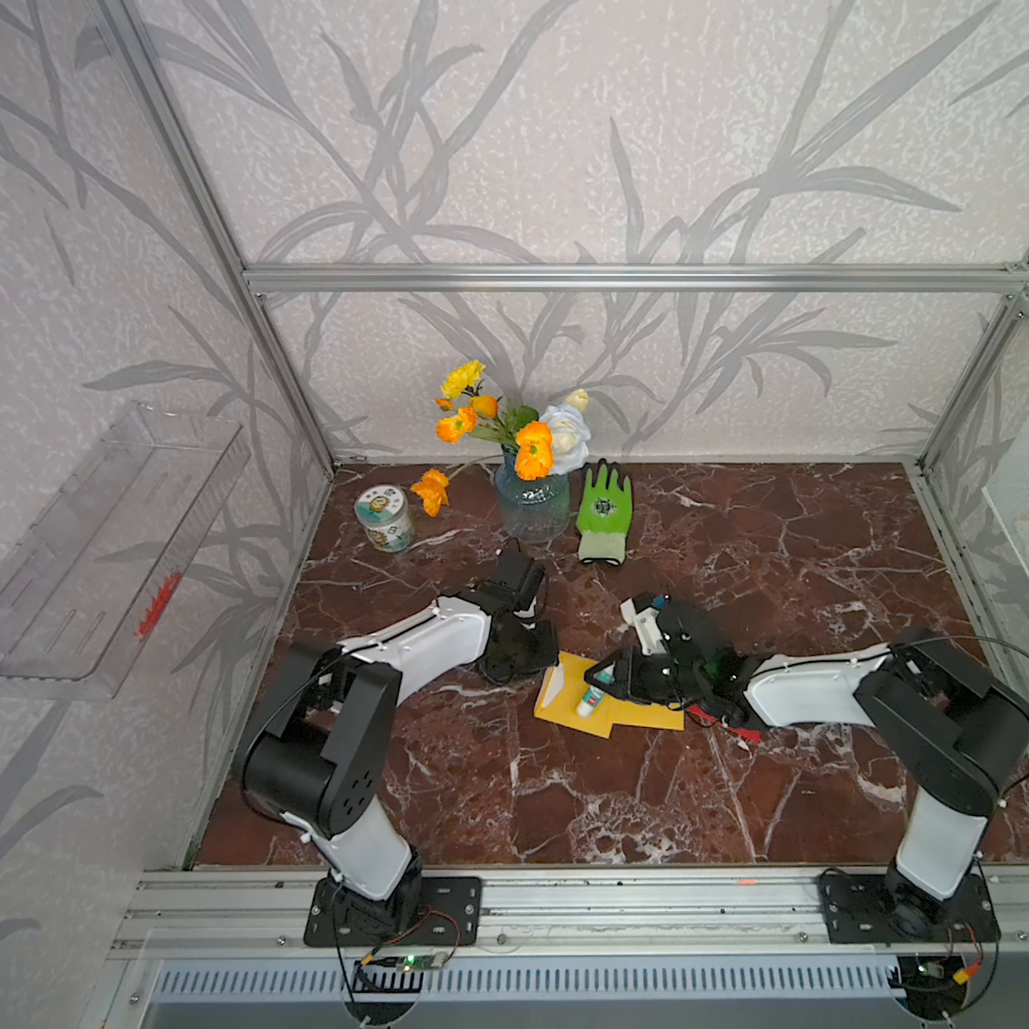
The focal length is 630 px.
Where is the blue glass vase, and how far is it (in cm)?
(519, 497), 102.9 cm
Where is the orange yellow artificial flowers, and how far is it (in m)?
(555, 441), 0.797 m
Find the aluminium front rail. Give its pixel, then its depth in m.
(161, 913), 0.766 m
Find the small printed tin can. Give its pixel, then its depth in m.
(386, 518), 1.050 m
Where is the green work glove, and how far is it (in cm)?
(604, 518), 113.5 cm
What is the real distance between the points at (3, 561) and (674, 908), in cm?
80.3
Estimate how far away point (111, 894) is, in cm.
73.7
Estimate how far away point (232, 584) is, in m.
0.975
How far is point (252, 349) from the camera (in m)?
1.025
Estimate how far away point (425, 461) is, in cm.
124.7
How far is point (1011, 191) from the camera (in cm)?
88.7
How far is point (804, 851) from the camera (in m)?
0.798
